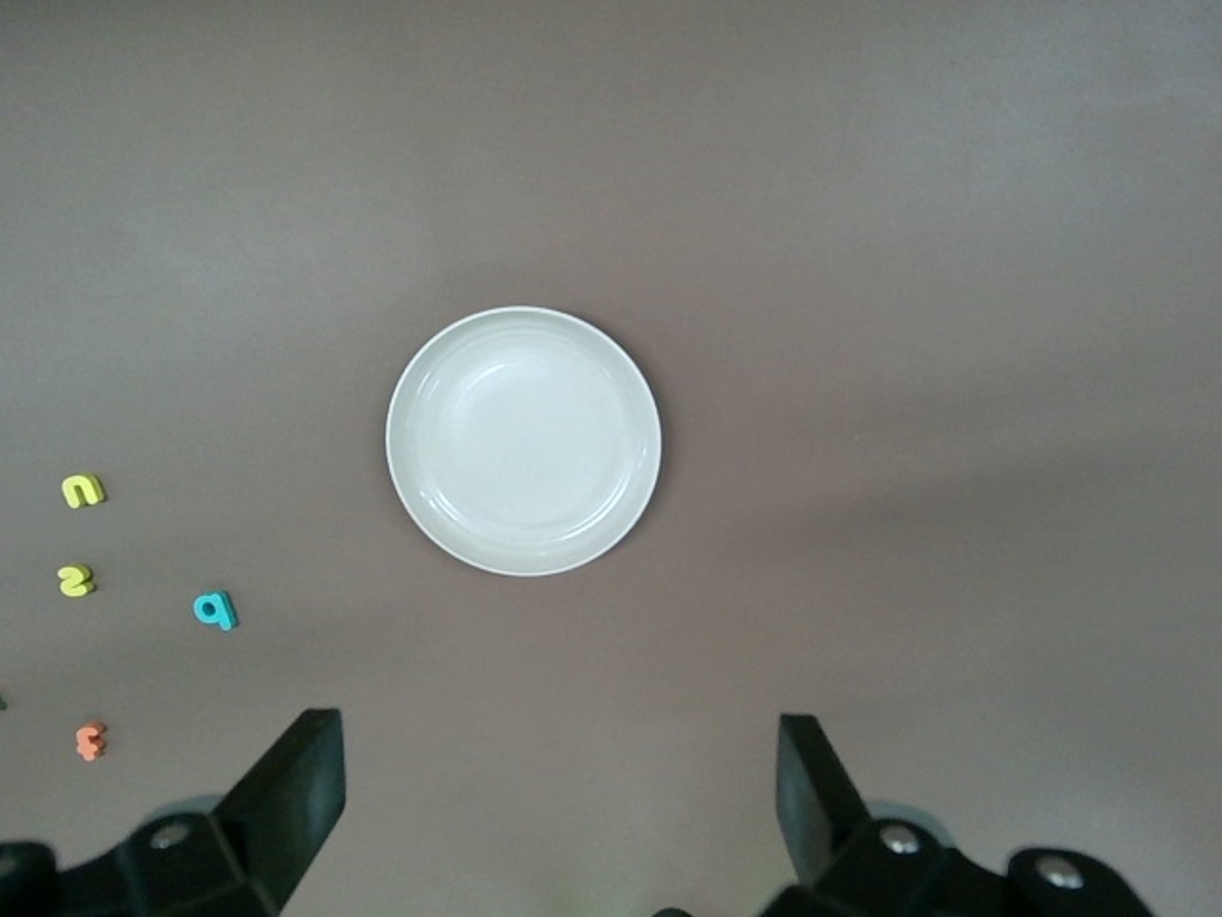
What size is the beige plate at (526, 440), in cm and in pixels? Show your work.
True size: about 20.0 cm
Edges: (386, 441), (661, 441)
Size in pixels = 661 - 386 = 275 px
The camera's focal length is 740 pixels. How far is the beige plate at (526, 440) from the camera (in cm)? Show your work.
Distance from the camera = focal length * true size / size in pixels = 740 * 20.0 / 275 = 53.8 cm
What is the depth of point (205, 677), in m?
0.602
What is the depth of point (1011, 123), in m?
0.510
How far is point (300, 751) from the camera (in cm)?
13.0
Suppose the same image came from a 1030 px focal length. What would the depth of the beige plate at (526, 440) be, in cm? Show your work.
Distance from the camera = focal length * true size / size in pixels = 1030 * 20.0 / 275 = 74.9 cm
